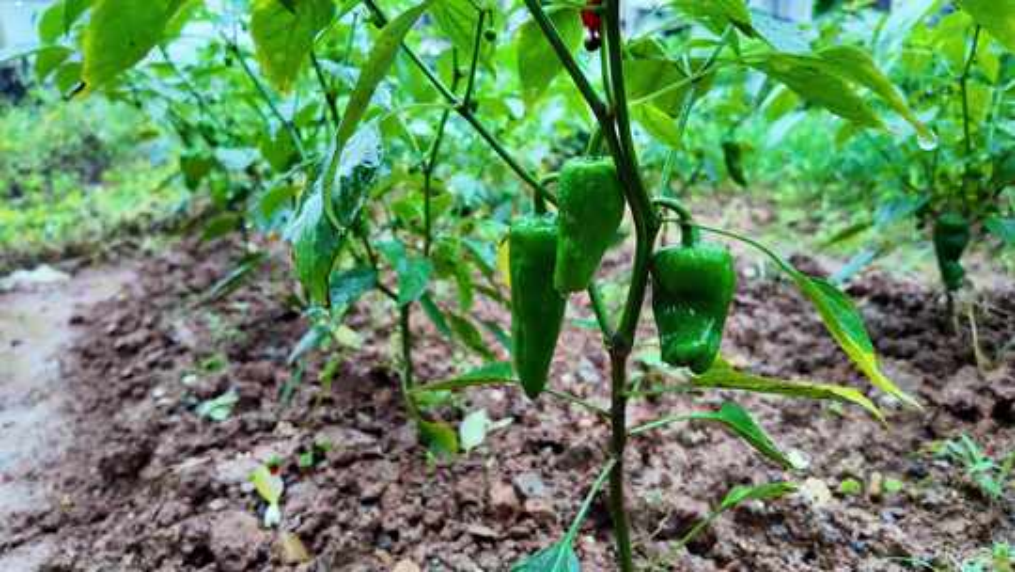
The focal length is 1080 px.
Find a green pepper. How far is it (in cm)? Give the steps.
Pixel: (534, 300)
Edges: (532, 217), (534, 397)
Size in the image = √((534 - 532)² + (397 - 217)²) = 180 px
True size ≈ 9.2 cm
Distance from the camera = focal length × true size / size in the image = 1080 × 9.2 / 180 = 55.2 cm
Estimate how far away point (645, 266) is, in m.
0.524
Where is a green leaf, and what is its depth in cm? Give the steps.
Pixel: (839, 322)
Edges: (730, 234), (914, 407)
Size in the image = √((914 - 730)² + (407 - 234)²) = 253 px
True size ≈ 12.4 cm
Distance from the camera = focal length × true size / size in the image = 1080 × 12.4 / 253 = 52.9 cm
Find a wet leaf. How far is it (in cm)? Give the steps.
Pixel: (780, 386)
Edges: (692, 377), (880, 411)
Size in the image = √((880 - 692)² + (411 - 377)²) = 191 px
True size ≈ 9.8 cm
Distance from the camera = focal length × true size / size in the image = 1080 × 9.8 / 191 = 55.4 cm
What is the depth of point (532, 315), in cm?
55.6
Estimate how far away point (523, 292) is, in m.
0.550
